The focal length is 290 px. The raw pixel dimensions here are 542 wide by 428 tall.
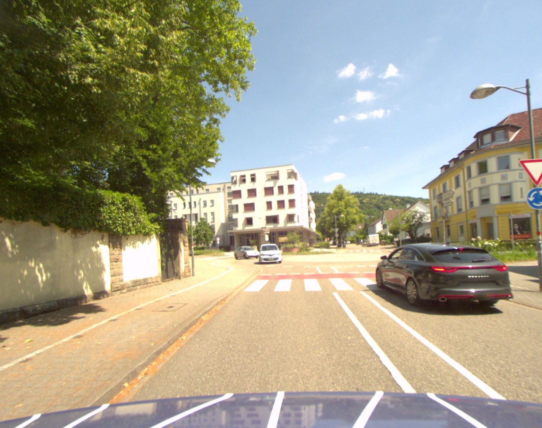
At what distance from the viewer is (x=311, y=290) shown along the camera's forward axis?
31.7 feet

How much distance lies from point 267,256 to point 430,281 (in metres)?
16.8

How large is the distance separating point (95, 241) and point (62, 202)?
1525 mm

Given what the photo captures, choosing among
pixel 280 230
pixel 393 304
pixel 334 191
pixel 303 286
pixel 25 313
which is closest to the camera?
pixel 25 313

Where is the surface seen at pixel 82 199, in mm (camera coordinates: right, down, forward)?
(-4932, -338, 7926)

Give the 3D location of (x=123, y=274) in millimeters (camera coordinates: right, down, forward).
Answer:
(-4682, 1953, 9294)

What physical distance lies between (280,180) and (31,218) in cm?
5340

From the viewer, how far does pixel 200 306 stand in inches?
292

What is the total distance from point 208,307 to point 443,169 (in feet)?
166

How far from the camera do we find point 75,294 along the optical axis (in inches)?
290

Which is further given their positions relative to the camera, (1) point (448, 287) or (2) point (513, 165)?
(2) point (513, 165)

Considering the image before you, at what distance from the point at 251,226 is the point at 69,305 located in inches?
2062

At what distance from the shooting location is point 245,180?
6671 cm

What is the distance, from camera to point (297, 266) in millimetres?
20123

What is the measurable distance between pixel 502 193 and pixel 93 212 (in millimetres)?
38291

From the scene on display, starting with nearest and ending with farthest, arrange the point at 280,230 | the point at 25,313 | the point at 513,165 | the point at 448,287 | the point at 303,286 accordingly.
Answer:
the point at 448,287 → the point at 25,313 → the point at 303,286 → the point at 513,165 → the point at 280,230

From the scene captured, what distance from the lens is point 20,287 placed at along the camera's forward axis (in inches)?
236

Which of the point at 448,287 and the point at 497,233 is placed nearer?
the point at 448,287

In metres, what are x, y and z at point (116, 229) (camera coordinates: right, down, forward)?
(-4.59, 0.50, 8.86)

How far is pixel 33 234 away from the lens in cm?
647

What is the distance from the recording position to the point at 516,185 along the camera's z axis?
30.8 meters

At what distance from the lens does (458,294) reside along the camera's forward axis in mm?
5015

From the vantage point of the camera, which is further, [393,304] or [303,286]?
[303,286]
